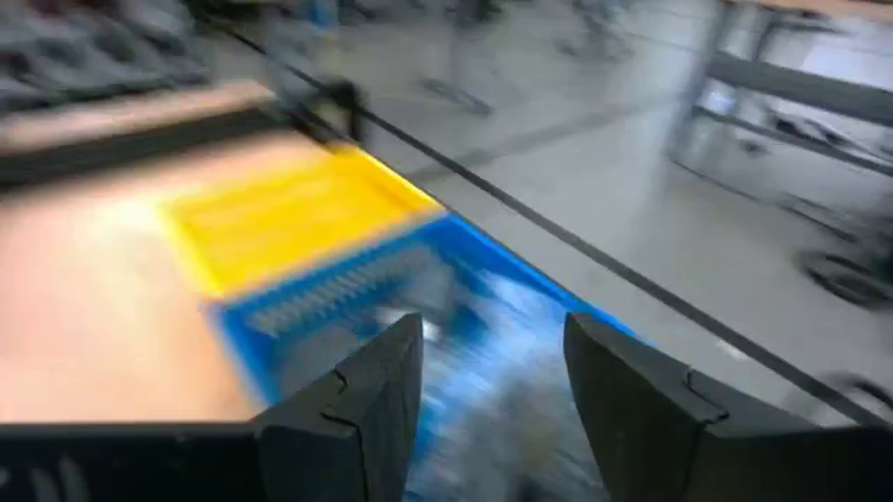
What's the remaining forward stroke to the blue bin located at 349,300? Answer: 15.1 centimetres
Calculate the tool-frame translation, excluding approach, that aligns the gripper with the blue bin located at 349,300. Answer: 7.1 centimetres to the left, then 6.7 centimetres down
